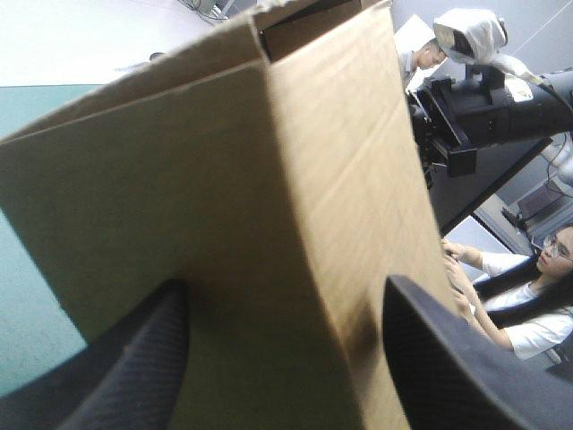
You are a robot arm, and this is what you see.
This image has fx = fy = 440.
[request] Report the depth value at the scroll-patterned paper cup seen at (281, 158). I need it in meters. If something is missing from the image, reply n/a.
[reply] n/a
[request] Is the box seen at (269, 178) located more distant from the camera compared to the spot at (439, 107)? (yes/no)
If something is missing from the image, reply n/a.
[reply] no
